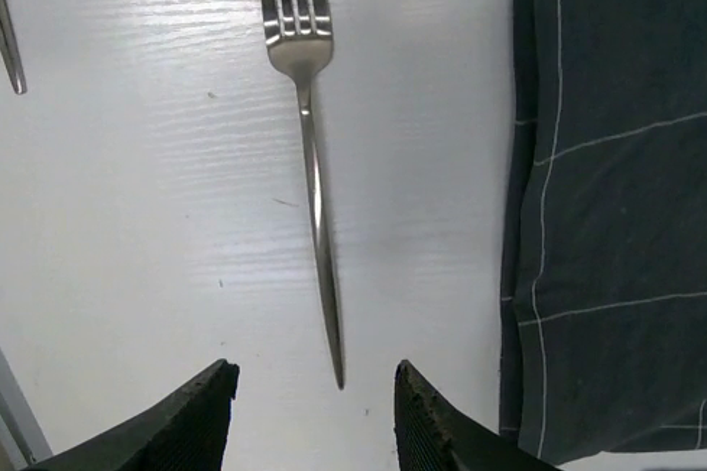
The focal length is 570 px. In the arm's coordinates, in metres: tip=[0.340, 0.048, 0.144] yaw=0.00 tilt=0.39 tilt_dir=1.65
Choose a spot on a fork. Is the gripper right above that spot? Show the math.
Fork: at (311, 171)
Where the gripper would land: (331, 206)
Gap right in the picture ≈ -0.009 m
Gap up in the picture ≈ 0.017 m
Picture right, in the arm's axes = (cos(yaw), sin(yaw)) = (cos(0.00), sin(0.00)) = (1.000, 0.000)
Picture up, in the arm's axes = (-sin(yaw), cos(yaw)) = (0.000, 1.000)
Move = gap right × picture right + gap up × picture up = -0.009 × (1.000, 0.000) + 0.017 × (0.000, 1.000) = (-0.009, 0.017) m
New position = tip + move = (0.340, 0.048) + (-0.009, 0.017) = (0.331, 0.065) m
Length of the move = √((-0.009)² + 0.017²) = 0.019 m
Lined up (within 0.02 m)? 0.019 < 0.02, so yes
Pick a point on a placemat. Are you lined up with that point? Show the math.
Placemat: at (658, 200)
Where the gripper would land: (331, 206)
Gap right in the picture ≈ 0.147 m
Gap up in the picture ≈ 0.007 m
Picture right, in the arm's axes = (cos(yaw), sin(yaw)) = (cos(0.00), sin(0.00)) = (1.000, 0.000)
Picture up, in the arm's axes = (-sin(yaw), cos(yaw)) = (0.000, 1.000)
Move = gap right × picture right + gap up × picture up = 0.147 × (1.000, 0.000) + 0.007 × (0.000, 1.000) = (0.147, 0.007) m
New position = tip + move = (0.340, 0.048) + (0.147, 0.007) = (0.487, 0.055) m
Length of the move = √(0.147² + 0.007²) = 0.147 m
Lined up (within 0.02 m)? 0.147 ≥ 0.02, so no
